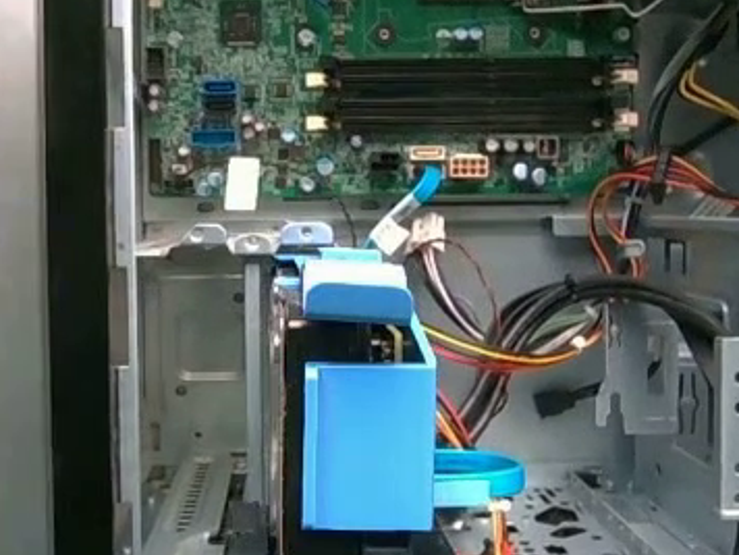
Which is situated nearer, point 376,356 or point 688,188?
point 376,356

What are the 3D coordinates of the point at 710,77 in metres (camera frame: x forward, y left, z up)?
(0.430, -0.172, 0.102)

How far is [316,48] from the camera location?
39.9 cm

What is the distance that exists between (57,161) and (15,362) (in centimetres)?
21.2

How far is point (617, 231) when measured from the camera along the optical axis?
40.7 cm

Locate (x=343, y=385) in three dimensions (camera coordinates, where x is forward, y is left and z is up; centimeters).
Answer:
(12.9, 0.4, -1.7)

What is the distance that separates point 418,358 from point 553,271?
0.31 m

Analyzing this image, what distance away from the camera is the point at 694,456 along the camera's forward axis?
377 millimetres

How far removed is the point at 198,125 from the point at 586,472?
266mm

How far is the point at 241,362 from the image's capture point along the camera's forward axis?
1.390ft

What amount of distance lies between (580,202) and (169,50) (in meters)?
0.22

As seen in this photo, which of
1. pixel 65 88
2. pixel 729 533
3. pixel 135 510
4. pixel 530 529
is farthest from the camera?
pixel 530 529

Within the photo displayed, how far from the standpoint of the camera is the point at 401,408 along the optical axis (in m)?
0.13

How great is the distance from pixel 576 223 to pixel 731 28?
128mm

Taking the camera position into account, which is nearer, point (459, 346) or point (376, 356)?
point (376, 356)

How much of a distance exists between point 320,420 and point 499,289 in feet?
1.02

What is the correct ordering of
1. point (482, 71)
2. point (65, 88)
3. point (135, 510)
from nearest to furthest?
point (65, 88)
point (135, 510)
point (482, 71)

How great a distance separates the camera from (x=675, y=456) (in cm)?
39.4

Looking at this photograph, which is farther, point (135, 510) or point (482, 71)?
point (482, 71)

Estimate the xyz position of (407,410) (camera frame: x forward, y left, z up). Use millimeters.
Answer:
(130, -6, -20)

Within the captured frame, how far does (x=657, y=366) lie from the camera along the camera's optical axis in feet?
1.27

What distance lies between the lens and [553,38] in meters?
0.41

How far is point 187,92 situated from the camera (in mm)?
393
